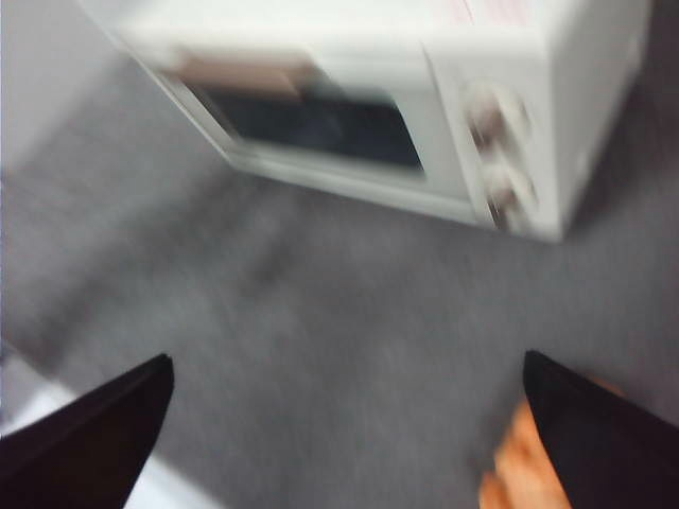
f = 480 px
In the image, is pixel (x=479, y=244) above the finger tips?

yes

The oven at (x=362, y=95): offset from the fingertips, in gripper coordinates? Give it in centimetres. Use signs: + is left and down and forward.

[-0.9, -5.5, 22.6]

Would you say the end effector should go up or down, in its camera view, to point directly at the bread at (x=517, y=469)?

down

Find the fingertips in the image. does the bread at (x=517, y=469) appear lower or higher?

lower

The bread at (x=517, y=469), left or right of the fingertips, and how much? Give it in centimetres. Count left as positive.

-9.9

